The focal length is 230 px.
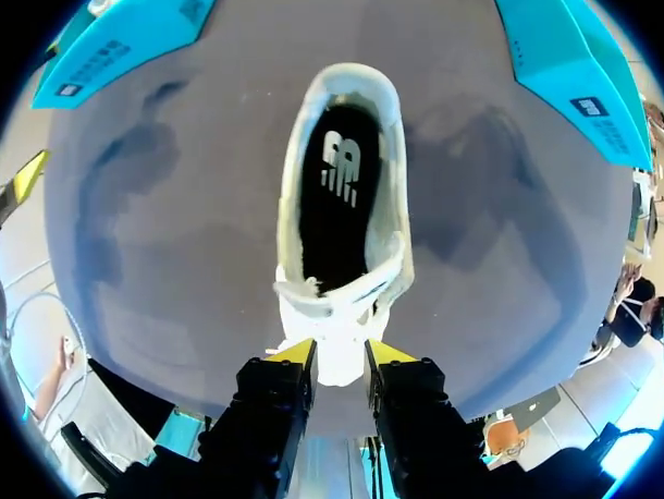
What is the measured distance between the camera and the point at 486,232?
0.742ft

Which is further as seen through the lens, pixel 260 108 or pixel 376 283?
pixel 260 108

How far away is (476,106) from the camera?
18.3cm

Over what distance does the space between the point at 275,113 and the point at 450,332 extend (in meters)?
0.335

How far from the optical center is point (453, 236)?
22.8 centimetres

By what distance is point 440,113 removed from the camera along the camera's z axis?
189 millimetres

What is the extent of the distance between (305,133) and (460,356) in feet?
1.158

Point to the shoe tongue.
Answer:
[340, 328]

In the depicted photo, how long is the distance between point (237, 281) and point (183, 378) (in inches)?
10.40

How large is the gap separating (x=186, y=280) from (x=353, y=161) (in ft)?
0.781

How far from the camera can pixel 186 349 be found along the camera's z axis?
0.920 ft

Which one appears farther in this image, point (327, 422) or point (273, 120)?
point (327, 422)

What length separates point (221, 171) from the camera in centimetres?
20.8

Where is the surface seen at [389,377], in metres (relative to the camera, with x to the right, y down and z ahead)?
(0.021, 0.047, 0.073)

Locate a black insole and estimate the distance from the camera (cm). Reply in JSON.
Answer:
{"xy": [331, 189], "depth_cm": 17.8}

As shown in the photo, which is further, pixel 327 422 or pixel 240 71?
pixel 327 422

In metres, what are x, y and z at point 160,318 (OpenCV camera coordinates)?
(-0.262, 0.102, 0.265)

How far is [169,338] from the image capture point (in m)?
0.276

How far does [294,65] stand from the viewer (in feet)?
0.576
